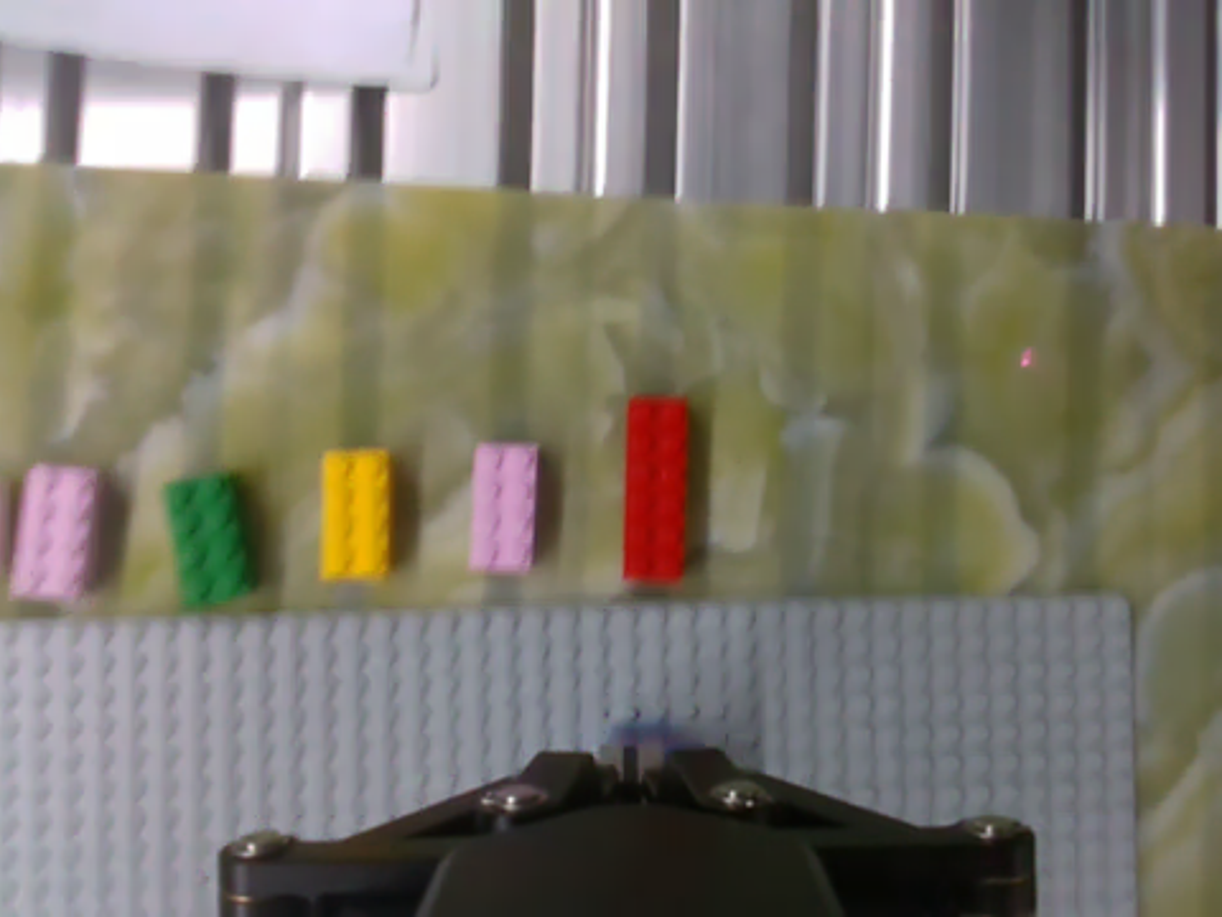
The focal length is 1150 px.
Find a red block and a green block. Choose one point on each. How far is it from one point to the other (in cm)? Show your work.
Red block: at (658, 490), depth ≈ 29.8 cm
Green block: at (212, 538), depth ≈ 29.0 cm
Gap across the image ≈ 11.3 cm
Depth gap = 29.8 - 29.0 = 0.8 cm
Distance = √(gap across the image² + depth gap²) = √(11.3² + 0.8²) = 11.3 cm
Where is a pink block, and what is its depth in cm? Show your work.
Position in the image: (507, 510)
Opposite edges: (501, 571), (506, 444)
Apparent size = √((506 - 501)² + (571 - 444)²) = 127 px
True size ≈ 3.3 cm
Depth = focal length · true size / apparent size = 1150 · 3.3 / 127 = 29.9 cm
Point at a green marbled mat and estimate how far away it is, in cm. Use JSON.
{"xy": [899, 383], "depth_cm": 31.4}
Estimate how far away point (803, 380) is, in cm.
31.2
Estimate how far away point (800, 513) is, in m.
0.31
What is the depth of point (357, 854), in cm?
11.8
